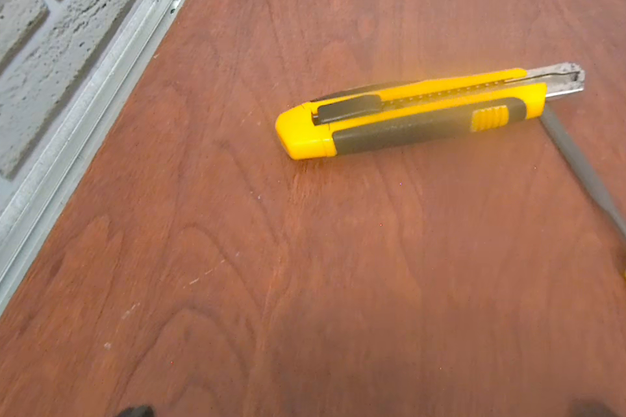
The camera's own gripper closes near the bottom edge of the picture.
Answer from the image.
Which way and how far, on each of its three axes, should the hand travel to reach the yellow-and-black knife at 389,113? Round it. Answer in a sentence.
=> Move 1 cm to the right, 1 cm up and 14 cm forward.
